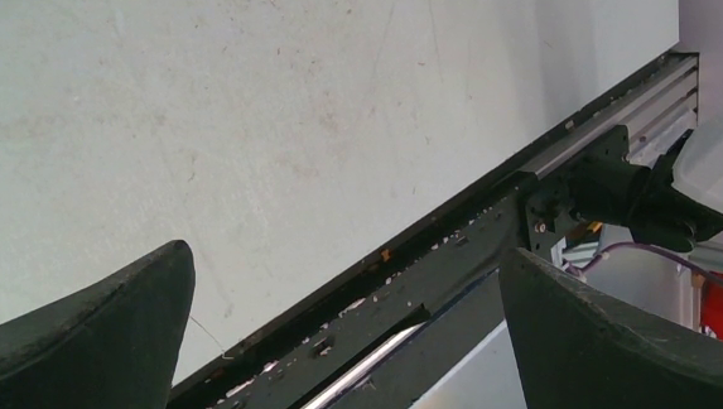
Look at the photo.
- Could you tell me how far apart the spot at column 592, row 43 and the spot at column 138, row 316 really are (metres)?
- about 0.56 m
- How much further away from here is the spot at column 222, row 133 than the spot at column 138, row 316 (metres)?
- about 0.20 m
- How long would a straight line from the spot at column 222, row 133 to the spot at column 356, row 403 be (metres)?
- about 0.23 m
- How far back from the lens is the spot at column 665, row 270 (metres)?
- about 0.78 m
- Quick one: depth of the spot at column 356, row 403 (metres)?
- about 0.42 m
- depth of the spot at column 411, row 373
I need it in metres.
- about 0.45 m
